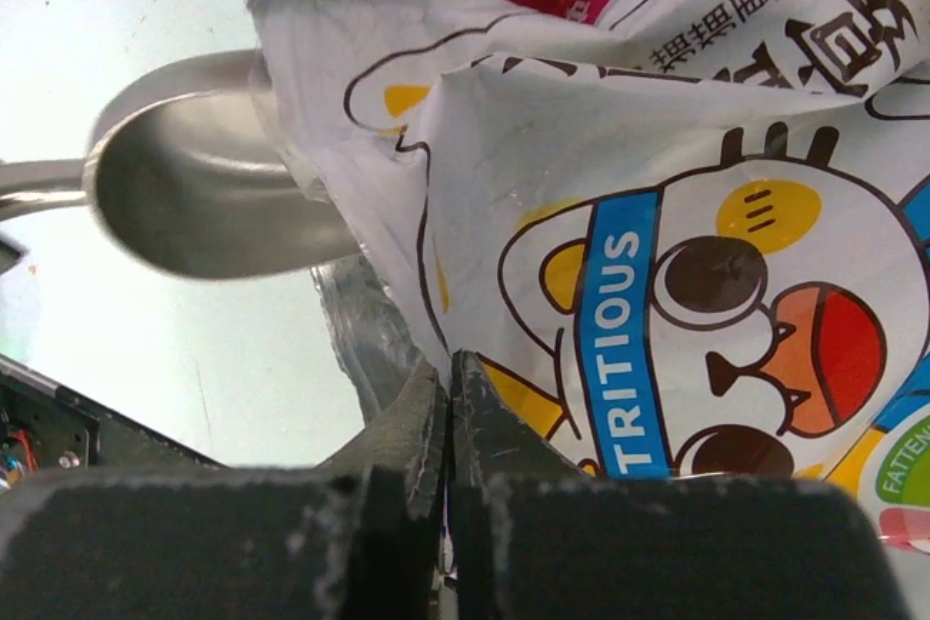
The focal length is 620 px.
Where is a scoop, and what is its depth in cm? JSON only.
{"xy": [202, 207], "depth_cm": 19.8}
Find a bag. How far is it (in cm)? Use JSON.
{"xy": [682, 162], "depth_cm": 18.2}
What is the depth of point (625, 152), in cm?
18.1
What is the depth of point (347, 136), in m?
0.162
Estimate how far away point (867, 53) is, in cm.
17.6
